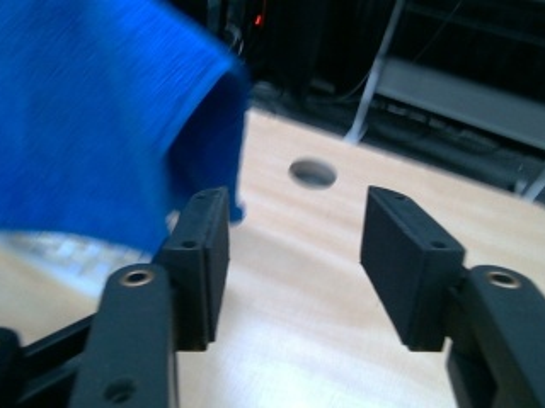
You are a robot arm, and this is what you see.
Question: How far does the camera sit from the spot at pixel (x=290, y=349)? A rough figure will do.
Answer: approx. 24 cm

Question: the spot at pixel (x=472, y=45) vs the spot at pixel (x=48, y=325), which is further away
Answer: the spot at pixel (x=472, y=45)

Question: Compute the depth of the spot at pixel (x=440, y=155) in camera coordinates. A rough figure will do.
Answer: approx. 170 cm

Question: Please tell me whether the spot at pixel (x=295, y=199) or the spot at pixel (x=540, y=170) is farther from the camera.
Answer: the spot at pixel (x=540, y=170)

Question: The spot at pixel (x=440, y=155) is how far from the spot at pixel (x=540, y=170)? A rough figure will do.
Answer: approx. 40 cm

